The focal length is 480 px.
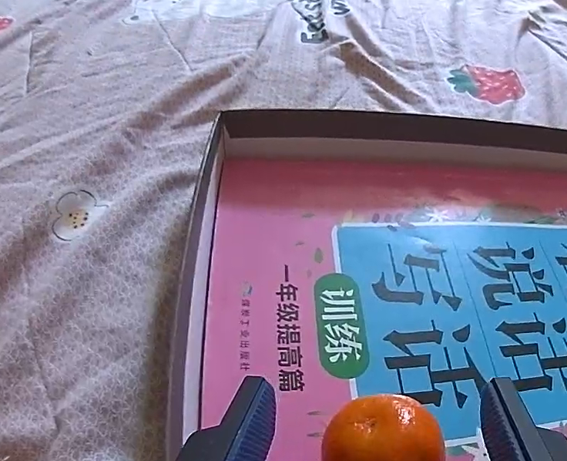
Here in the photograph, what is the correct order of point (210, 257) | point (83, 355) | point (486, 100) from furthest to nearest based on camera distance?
point (486, 100)
point (210, 257)
point (83, 355)

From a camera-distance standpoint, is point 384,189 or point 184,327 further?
point 384,189

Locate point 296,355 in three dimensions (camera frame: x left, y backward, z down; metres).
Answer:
(-0.004, -0.184, 0.049)

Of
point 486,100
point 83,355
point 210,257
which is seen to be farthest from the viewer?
point 486,100

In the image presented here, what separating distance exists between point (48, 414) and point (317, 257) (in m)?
0.138

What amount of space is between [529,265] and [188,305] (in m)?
0.163

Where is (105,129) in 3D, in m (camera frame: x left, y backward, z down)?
(0.112, -0.279, -0.062)

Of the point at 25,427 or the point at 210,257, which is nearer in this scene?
the point at 25,427

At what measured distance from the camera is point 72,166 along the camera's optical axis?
9.99 inches

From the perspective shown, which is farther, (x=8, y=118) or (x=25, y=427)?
(x=8, y=118)

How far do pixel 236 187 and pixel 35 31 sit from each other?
0.303m

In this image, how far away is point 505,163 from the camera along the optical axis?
10.53 inches

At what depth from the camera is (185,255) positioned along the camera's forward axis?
181mm

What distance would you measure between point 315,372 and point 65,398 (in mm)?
102

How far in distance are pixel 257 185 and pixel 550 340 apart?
6.47 inches

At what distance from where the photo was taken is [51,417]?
6.33 inches

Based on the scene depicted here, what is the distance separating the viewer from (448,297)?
202 millimetres

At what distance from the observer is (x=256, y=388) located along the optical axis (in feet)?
0.372

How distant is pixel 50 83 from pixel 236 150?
0.177 meters

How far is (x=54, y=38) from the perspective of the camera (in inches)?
14.54

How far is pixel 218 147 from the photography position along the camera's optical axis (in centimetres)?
24.6

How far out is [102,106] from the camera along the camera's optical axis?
298 millimetres

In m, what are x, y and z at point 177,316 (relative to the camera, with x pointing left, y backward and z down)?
(0.038, -0.162, 0.029)
